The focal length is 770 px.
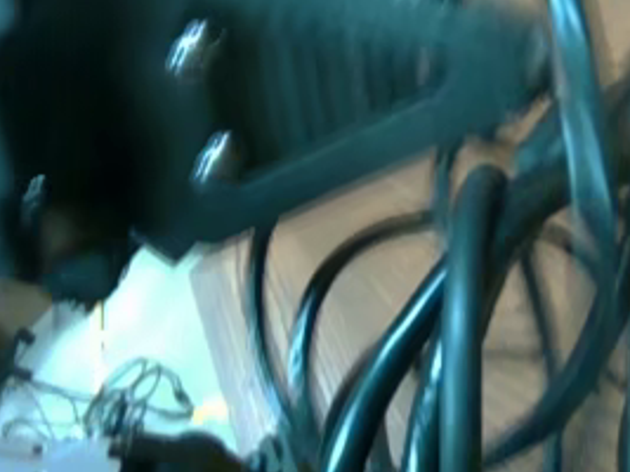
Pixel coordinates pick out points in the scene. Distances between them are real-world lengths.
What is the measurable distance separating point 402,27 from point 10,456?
1.213ft

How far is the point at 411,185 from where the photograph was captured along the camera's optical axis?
2.412 ft

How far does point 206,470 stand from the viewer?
0.433m

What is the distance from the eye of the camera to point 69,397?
3.165 metres

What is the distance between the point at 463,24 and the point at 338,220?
0.677 m

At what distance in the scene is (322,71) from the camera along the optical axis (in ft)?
0.456

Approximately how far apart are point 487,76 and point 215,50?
5.1 cm

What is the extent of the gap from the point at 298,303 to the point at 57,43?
610mm

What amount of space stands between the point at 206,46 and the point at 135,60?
0.048 feet

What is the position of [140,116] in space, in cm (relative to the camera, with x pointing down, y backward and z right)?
(-2.3, -15.5, -3.2)

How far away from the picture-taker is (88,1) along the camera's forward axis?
14.7 centimetres

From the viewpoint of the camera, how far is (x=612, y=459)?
406 millimetres

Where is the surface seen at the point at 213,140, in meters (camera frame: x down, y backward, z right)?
(-0.018, -0.152, -0.018)

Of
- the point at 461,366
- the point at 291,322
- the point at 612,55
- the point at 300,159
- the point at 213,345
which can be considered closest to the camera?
the point at 461,366

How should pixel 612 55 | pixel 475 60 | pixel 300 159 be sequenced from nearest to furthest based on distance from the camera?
pixel 475 60 → pixel 300 159 → pixel 612 55

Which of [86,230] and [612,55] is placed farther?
[612,55]

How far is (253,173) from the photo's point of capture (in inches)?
6.01

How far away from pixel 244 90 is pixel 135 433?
1.101 ft

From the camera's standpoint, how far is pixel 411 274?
64.8 cm

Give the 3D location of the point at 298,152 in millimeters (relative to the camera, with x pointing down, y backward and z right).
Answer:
(-16, -148, -3)

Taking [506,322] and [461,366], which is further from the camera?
[506,322]

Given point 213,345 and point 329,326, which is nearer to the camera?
point 329,326

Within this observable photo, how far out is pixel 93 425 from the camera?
2.865 meters
